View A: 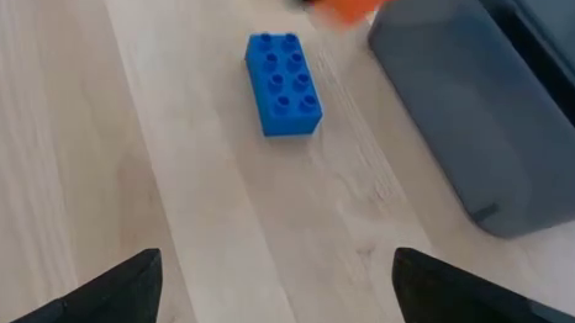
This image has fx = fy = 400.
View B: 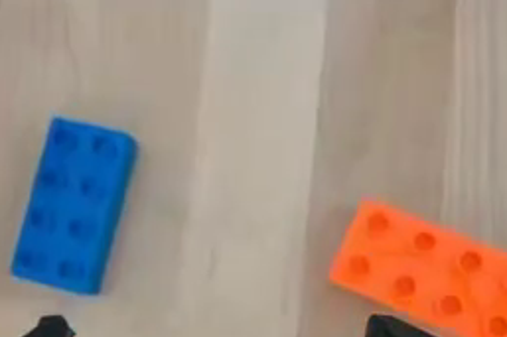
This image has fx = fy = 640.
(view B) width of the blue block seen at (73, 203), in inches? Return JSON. {"estimate_in": 1.4}
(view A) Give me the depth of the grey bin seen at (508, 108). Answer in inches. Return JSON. {"estimate_in": 7.7}
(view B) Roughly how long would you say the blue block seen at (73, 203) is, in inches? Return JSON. {"estimate_in": 2.5}
